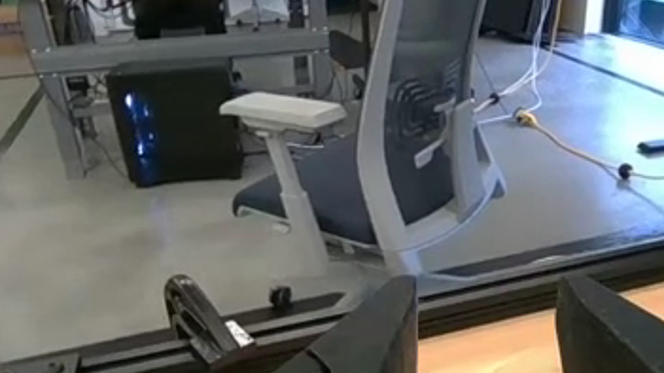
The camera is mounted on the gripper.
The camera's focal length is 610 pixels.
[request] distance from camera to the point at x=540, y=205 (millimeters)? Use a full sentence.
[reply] Relative to the camera, the point at x=540, y=205 sits at a depth of 1979 millimeters.
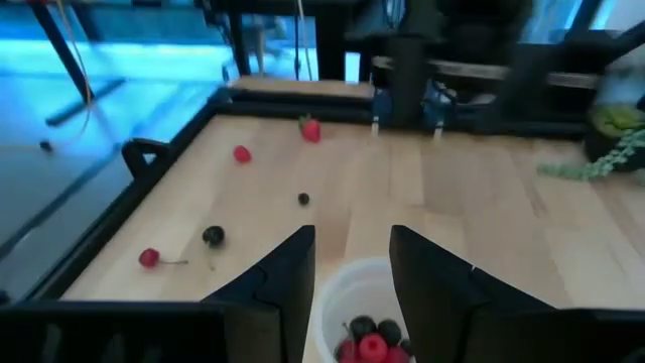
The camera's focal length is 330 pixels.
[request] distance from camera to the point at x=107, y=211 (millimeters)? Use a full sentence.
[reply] Relative to the camera, the point at x=107, y=211 sits at a depth of 410 millimeters.
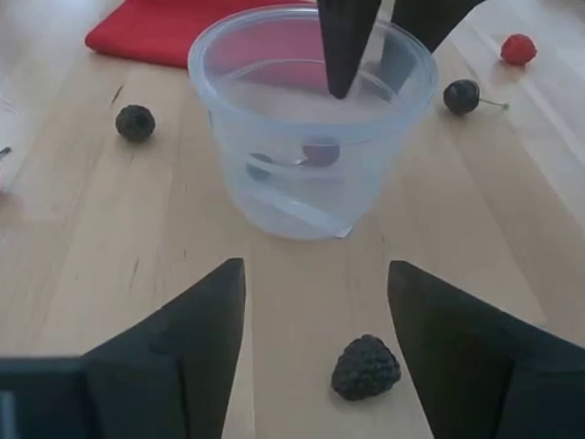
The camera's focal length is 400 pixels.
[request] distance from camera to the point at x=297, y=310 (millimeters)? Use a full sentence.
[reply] Relative to the camera, the point at x=297, y=310 sits at a depth of 191 millimeters.
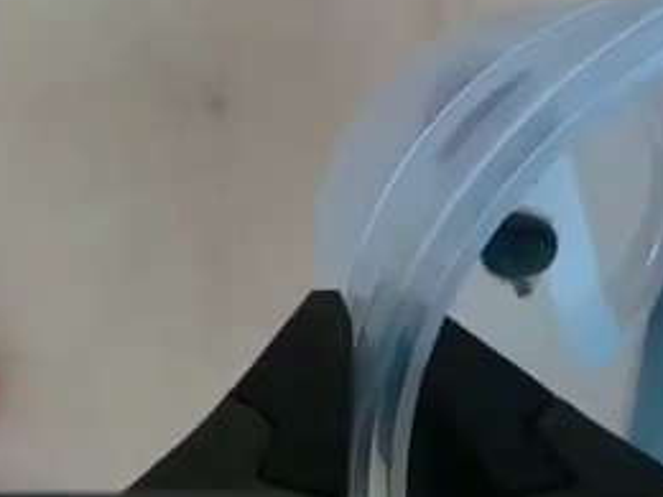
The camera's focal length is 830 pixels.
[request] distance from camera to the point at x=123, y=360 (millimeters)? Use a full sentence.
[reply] Relative to the camera, the point at x=123, y=360 sits at a depth of 222 millimeters.
